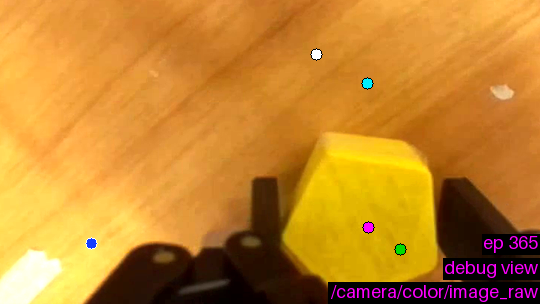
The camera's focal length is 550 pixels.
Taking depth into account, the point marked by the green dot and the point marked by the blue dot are 109mm apart.
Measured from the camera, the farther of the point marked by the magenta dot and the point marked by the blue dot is the point marked by the blue dot.
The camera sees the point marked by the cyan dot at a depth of 177mm.
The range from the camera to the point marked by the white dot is 177mm.
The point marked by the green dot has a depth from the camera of 154mm.
